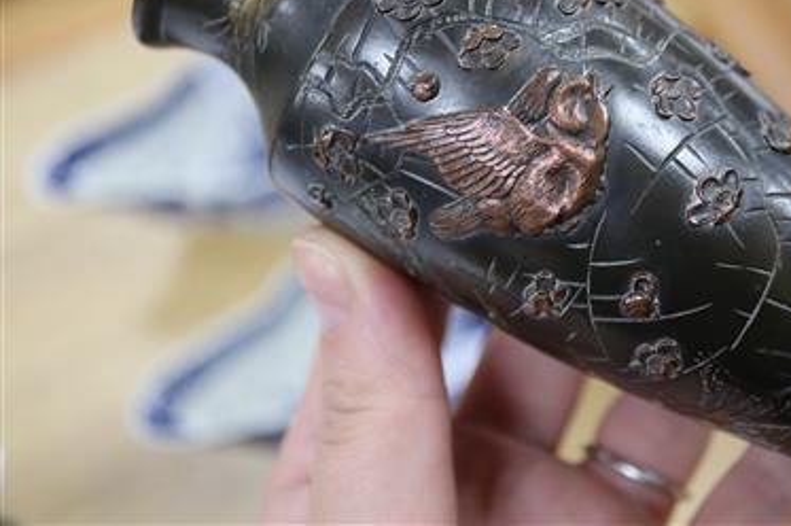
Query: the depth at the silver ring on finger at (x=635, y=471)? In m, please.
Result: About 0.401 metres
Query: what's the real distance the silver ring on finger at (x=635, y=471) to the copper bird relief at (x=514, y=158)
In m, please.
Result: About 0.116 metres
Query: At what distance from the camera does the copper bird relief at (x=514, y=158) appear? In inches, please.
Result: About 12.0 inches
